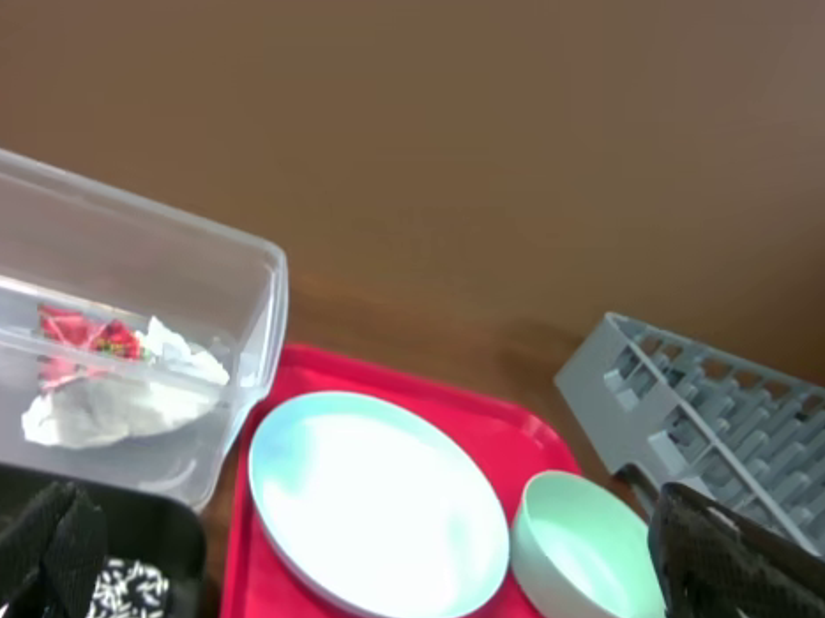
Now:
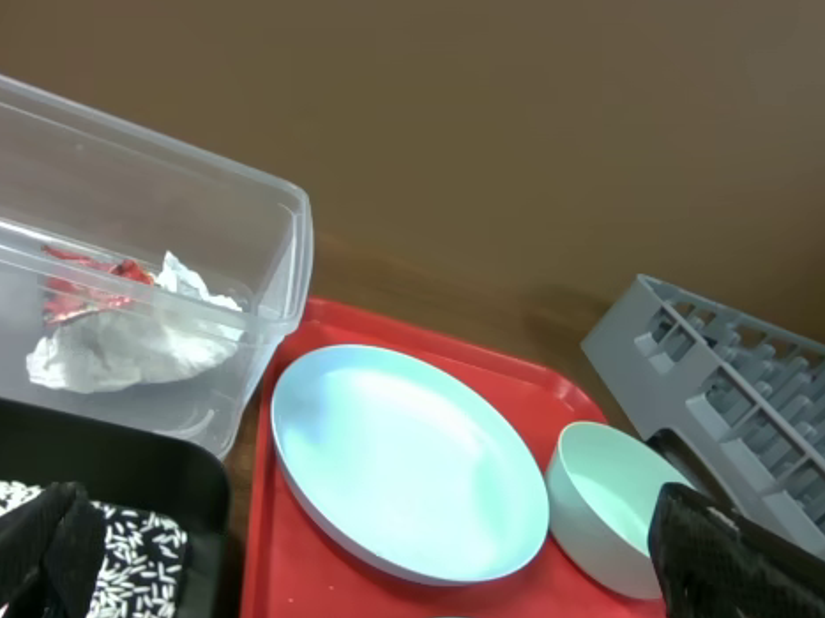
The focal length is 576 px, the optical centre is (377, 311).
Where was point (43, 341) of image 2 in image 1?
[37, 400]
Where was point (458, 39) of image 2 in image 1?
[431, 96]
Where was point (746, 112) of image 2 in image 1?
[705, 159]
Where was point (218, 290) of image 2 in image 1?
[201, 342]
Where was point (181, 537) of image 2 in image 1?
[163, 584]
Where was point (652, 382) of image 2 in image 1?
[618, 417]
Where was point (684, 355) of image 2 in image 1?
[647, 393]
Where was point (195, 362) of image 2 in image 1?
[178, 416]
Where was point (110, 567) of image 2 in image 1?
[97, 615]
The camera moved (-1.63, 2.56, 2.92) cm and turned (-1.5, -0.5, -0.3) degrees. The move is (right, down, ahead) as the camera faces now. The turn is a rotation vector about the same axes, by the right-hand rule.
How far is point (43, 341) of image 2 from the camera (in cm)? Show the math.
Match in image 1: (37, 400)
Lens distortion: small
Corrected for the turn = (37, 400) rotated by (1.5, 0.5, 0.3) degrees = (45, 382)
Disparity in y = 382 − 341 = 41 px
Pixels from centre = 382 − 311 = 71 px
Depth = (focal length × move down − pixels from centre × move ahead) / disparity = (576 × 2.56 − 71 × 2.92) / 41 = (1474.56 − 207.32) / 41 = 1267.24 / 41 = 30.9 cm
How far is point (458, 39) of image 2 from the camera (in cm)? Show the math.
Match in image 1: (431, 96)
Lens distortion: small
Corrected for the turn = (431, 96) rotated by (1.5, 0.5, 0.3) degrees = (438, 79)
Disparity in y = 79 − 39 = 40 px
Pixels from centre = 79 − 311 = -232 px
Depth = (focal length × move down − pixels from centre × move ahead) / disparity = (576 × 2.56 − (-232) × 2.92) / 40 = (1474.56 − (-677.44)) / 40 = 2152 / 40 = 53.8 cm
